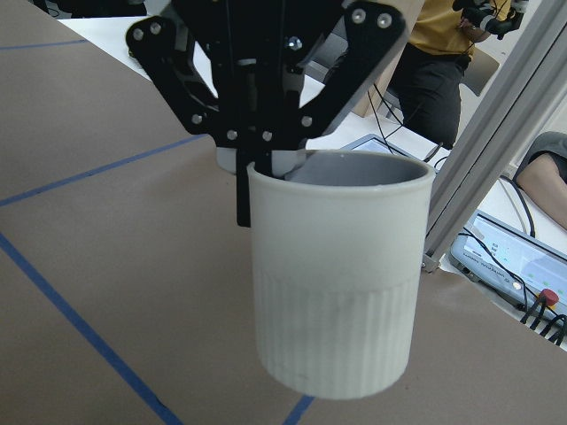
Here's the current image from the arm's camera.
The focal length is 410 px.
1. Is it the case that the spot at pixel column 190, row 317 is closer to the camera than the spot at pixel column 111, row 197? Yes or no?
yes
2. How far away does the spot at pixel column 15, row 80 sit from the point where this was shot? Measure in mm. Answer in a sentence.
The depth of the spot at pixel column 15, row 80 is 689 mm.
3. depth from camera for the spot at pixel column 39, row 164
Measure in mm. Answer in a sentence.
From the viewpoint of this photo, the spot at pixel column 39, row 164 is 545 mm away.
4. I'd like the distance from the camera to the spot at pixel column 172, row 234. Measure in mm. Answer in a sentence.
The spot at pixel column 172, row 234 lies at roughly 510 mm from the camera.
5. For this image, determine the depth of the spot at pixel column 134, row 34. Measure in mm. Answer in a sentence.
The camera's distance to the spot at pixel column 134, row 34 comes out to 201 mm.
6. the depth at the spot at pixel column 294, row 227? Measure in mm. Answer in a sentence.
The spot at pixel column 294, row 227 lies at roughly 188 mm from the camera.
